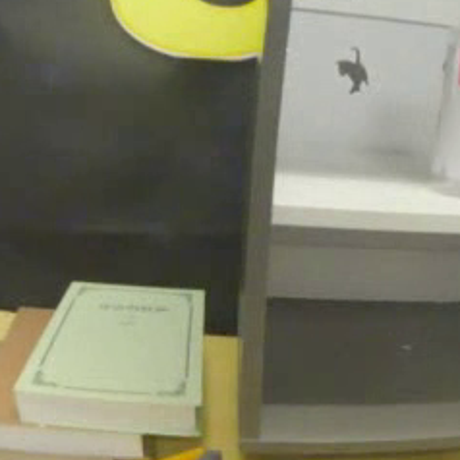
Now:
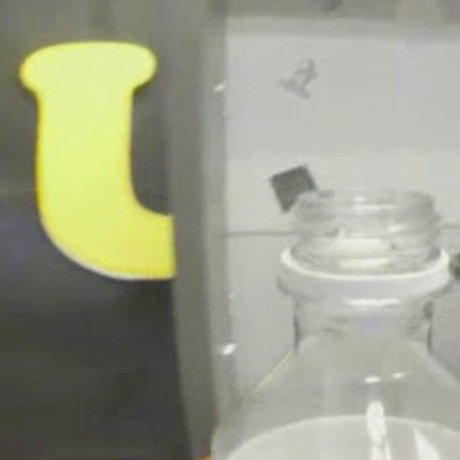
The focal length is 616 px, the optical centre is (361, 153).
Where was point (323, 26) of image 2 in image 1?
out of view
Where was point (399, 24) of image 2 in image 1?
out of view
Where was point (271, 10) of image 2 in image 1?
out of view
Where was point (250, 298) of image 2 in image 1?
[288, 65]
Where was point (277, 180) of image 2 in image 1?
out of view
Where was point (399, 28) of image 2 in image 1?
out of view
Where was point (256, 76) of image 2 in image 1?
out of view
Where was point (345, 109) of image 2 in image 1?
out of view
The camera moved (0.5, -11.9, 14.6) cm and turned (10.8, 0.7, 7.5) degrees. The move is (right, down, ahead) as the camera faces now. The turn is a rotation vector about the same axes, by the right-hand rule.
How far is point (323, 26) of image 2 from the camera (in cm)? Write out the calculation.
Same point in image 1: out of view, so can't triangulate
Depth ≈ 56.9 cm
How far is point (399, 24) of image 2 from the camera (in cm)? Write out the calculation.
Same point in image 1: out of view, so can't triangulate
Depth ≈ 58.5 cm
